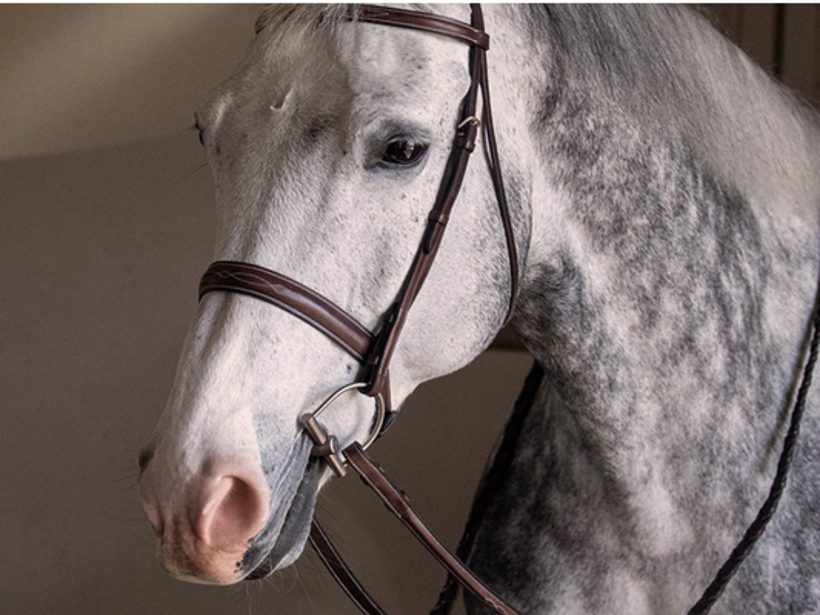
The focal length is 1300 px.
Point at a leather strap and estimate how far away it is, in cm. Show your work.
Pixel: (290, 302)
Endpoints: (211, 265), (371, 340)
Size in pixels = √((371 - 211)² + (340 - 265)²) = 177 px
Physical size ≈ 16.5 cm
Depth = focal length · physical size / size in pixels = 1300 · 16.5 / 177 = 121.2 cm
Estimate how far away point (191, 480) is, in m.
1.161
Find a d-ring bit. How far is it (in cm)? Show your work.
Pixel: (323, 443)
Endpoints: (303, 414), (343, 475)
Size in pixels = √((343 - 303)² + (475 - 414)²) = 73 px
Physical size ≈ 7.0 cm
Depth = focal length · physical size / size in pixels = 1300 · 7.0 / 73 = 124.7 cm
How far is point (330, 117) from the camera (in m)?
1.238
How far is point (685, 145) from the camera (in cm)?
143.8
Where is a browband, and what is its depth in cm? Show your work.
Pixel: (420, 23)
Endpoints: (350, 8), (488, 37)
Size in pixels = √((488 - 350)² + (37 - 8)²) = 141 px
Physical size ≈ 13.9 cm
Depth = focal length · physical size / size in pixels = 1300 · 13.9 / 141 = 128.2 cm
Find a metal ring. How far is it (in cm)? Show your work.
Pixel: (377, 409)
Endpoints: (331, 395), (383, 423)
Size in pixels = √((383 - 331)² + (423 - 395)²) = 59 px
Physical size ≈ 5.9 cm
Depth = focal length · physical size / size in pixels = 1300 · 5.9 / 59 = 130.0 cm
